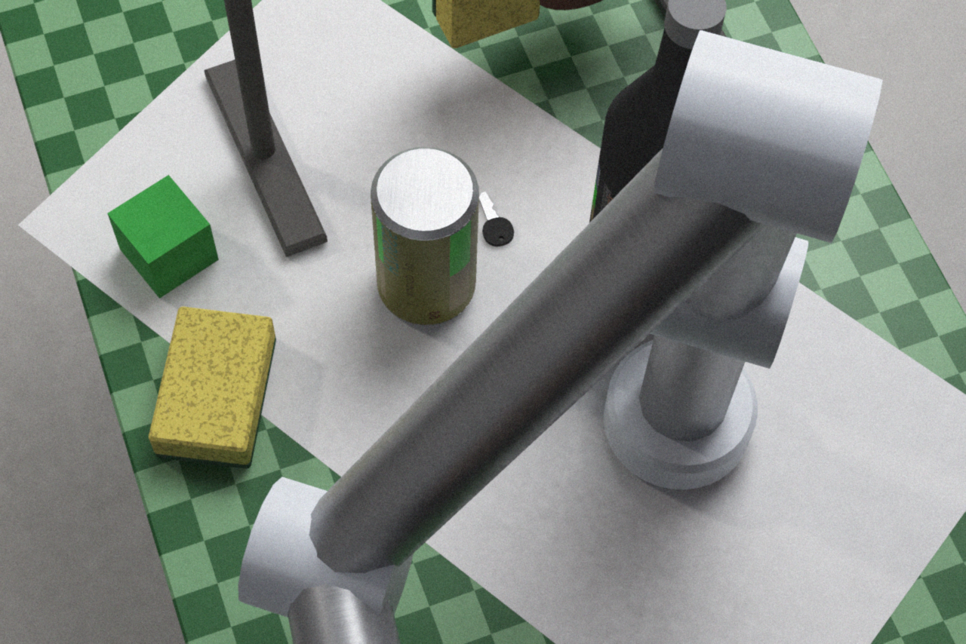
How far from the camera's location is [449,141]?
46.75 inches

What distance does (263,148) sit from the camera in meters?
1.152

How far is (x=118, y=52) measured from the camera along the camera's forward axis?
1.216 metres

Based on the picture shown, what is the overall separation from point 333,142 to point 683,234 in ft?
1.655

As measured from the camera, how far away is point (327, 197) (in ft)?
3.821

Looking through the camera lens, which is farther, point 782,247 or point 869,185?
point 869,185

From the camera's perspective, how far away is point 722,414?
1.037m

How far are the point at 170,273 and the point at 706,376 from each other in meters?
0.368

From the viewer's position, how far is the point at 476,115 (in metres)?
1.198

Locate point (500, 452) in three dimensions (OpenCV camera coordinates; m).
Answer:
(0.009, 0.064, 0.826)

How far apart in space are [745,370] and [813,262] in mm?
117

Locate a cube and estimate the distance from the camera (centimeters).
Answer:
(164, 236), 109.3 centimeters

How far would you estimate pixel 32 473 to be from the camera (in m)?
1.756

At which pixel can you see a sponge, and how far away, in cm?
(213,387), 106.4 cm

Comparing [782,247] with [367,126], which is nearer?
[782,247]

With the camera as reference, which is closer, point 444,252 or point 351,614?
point 351,614

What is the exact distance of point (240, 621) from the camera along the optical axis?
1.028m

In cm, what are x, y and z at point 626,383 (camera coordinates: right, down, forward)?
(9.0, 3.9, 106.7)

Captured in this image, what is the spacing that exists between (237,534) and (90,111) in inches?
13.24
